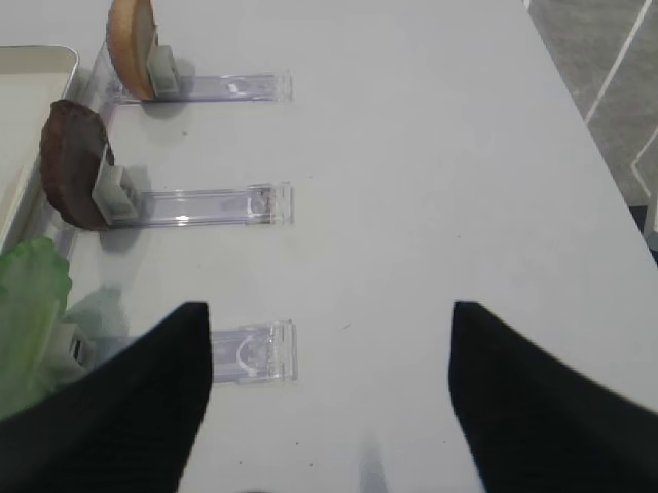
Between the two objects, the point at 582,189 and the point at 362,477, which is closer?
the point at 362,477

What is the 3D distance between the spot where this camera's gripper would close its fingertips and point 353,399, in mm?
210

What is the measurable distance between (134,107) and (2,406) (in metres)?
0.302

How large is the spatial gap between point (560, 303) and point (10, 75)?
541 millimetres

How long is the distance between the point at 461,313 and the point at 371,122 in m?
0.371

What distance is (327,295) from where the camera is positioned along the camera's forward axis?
35.8 cm

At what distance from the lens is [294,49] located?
20.87 inches

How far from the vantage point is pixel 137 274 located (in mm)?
367

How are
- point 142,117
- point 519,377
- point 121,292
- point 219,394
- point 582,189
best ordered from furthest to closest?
1. point 142,117
2. point 582,189
3. point 121,292
4. point 219,394
5. point 519,377

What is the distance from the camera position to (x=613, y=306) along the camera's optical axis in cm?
35.6

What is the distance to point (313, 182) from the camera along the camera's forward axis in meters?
0.421

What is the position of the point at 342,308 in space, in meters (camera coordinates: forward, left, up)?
(0.352, -0.008, -0.055)

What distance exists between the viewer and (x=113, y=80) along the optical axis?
49.7 centimetres

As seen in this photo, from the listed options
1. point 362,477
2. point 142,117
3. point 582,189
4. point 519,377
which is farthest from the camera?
point 142,117

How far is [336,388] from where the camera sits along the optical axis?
31.9 centimetres

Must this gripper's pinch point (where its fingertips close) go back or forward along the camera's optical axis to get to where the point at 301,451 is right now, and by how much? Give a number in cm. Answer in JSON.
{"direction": "forward", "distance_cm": 17.6}

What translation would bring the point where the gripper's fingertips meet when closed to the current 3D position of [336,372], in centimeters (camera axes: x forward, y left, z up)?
(20.3, -0.4, -6.7)

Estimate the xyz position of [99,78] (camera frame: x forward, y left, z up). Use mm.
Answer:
(500, 230, 151)

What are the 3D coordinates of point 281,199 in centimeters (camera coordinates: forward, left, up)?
(40.9, 4.1, 2.6)

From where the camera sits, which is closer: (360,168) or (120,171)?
(120,171)

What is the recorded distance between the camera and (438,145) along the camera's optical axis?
44.8 centimetres

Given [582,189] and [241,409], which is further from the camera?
[582,189]

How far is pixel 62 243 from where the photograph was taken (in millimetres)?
383

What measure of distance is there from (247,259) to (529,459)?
0.311 metres

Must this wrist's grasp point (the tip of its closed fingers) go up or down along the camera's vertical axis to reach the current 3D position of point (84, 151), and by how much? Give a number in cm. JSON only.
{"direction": "up", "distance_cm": 8.1}

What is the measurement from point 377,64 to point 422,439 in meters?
0.365

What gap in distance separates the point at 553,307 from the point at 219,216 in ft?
0.844
